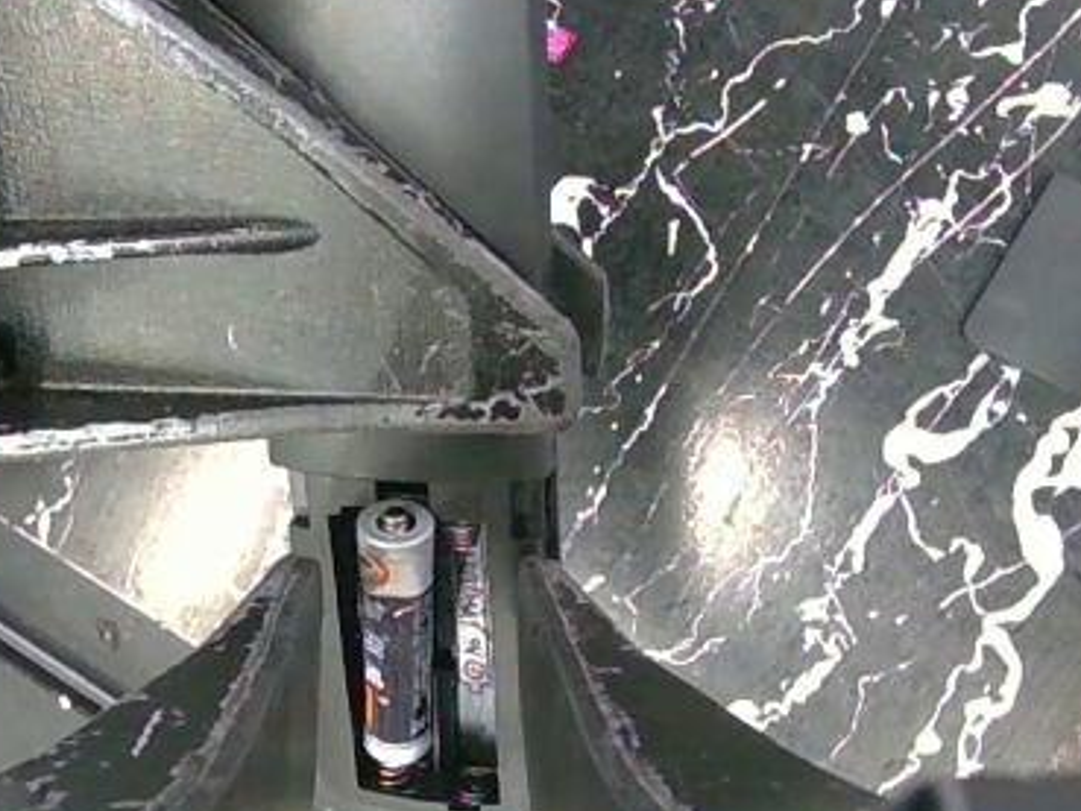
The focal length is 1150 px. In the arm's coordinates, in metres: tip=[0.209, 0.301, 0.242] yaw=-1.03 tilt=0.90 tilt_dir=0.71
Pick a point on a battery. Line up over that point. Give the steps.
Battery: at (396, 534)
Going straight down, the gripper lands at: (424, 591)
Error right in the picture ≈ -0.003 m
Error up in the picture ≈ 0.008 m
Picture right, in the arm's axes = (cos(yaw), sin(yaw)) = (cos(-1.03), sin(-1.03)) = (0.515, -0.857)
Picture up, in the arm's axes = (-sin(yaw), cos(yaw)) = (0.857, 0.515)
Move = error right · picture right + error up · picture up = -0.003 · (0.515, -0.857) + 0.008 · (0.857, 0.515) = (0.005, 0.007) m
New position = tip + move = (0.209, 0.301) + (0.005, 0.007) = (0.214, 0.308) m
Distance to move = √(0.005² + 0.007²) = 0.009 m
Lined up already (within 0.02 m)? 0.009 < 0.02, so yes
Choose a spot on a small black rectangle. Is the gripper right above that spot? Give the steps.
Small black rectangle: at (1047, 314)
Going straight down, the gripper lands at: (424, 591)
Error right in the picture ≈ 0.139 m
Error up in the picture ≈ 0.059 m
Picture right, in the arm's axes = (cos(yaw), sin(yaw)) = (cos(-1.03), sin(-1.03)) = (0.515, -0.857)
Picture up, in the arm's axes = (-sin(yaw), cos(yaw)) = (0.857, 0.515)
Move = error right · picture right + error up · picture up = 0.139 · (0.515, -0.857) + 0.059 · (0.857, 0.515) = (0.122, -0.089) m
New position = tip + move = (0.209, 0.301) + (0.122, -0.089) = (0.331, 0.212) m
Distance to move = √(0.122² + (-0.089)²) = 0.151 m
Lined up (within 0.02 m)? 0.151 ≥ 0.02, so no
